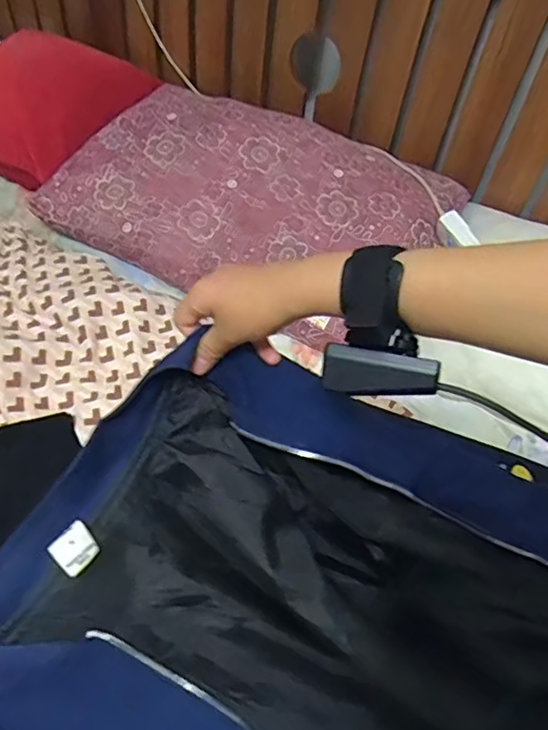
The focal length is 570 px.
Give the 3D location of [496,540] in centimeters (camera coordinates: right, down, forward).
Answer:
(19.9, 15.7, 50.7)

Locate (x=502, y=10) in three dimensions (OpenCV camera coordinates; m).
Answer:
(0.318, -0.492, 0.787)

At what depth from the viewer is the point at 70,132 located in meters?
0.995

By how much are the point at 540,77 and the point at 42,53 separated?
84.0 cm

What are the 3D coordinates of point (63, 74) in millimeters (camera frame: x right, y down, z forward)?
(-377, -519, 1014)

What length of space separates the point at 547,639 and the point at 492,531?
3.61 inches

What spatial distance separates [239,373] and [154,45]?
903 millimetres

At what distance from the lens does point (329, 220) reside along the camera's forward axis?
0.844 m

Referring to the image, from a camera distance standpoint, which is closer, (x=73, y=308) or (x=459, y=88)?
(x=73, y=308)

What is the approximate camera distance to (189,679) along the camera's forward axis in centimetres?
36.8

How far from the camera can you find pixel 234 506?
15.41 inches

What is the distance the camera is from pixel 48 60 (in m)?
1.014

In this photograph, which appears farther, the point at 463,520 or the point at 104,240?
the point at 104,240

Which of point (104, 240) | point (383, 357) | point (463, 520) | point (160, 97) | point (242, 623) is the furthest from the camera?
point (160, 97)

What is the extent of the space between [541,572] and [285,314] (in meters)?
0.359

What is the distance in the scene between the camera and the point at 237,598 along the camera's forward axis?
395 millimetres

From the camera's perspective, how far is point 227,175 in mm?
884

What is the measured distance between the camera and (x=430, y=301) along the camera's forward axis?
0.307m

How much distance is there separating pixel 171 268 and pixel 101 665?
61.8cm

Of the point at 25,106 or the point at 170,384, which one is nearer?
the point at 170,384

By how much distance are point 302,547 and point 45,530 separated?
17.5cm

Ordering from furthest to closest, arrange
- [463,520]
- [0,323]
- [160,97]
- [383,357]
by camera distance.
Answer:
[160,97] > [0,323] > [463,520] > [383,357]

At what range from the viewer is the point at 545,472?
612 millimetres
